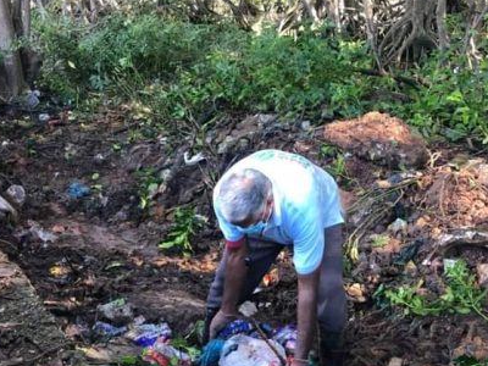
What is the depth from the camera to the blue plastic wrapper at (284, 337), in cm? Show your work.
Opposite edges: (287, 325), (287, 352)
Real span across the view: about 14.8 cm
Span in pixels = 352 - 325 = 27 px
Focal length: about 590 px
Distance from the camera = focal length * real span / span in pixels = 590 * 14.8 / 27 = 323.4 cm
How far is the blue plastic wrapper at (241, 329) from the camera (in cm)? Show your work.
Opposite edges: (218, 333), (273, 331)
Real span across the view: about 28.1 cm
Span in pixels = sqrt((273 - 218)^2 + (333 - 331)^2) = 55 px
Distance from the camera = focal length * real span / span in pixels = 590 * 28.1 / 55 = 301.4 cm
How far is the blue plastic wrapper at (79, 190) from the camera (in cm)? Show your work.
Opposite edges: (65, 192), (90, 192)
Real span across the view: about 23.0 cm
Span in pixels = 90 - 65 = 25 px
Distance from the camera = focal length * real span / span in pixels = 590 * 23.0 / 25 = 542.8 cm
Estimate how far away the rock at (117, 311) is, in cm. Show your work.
Opposite edges: (97, 311), (133, 311)
Real span across the view: about 20.8 cm
Span in pixels = 133 - 97 = 36 px
Distance from the camera = focal length * real span / span in pixels = 590 * 20.8 / 36 = 340.9 cm
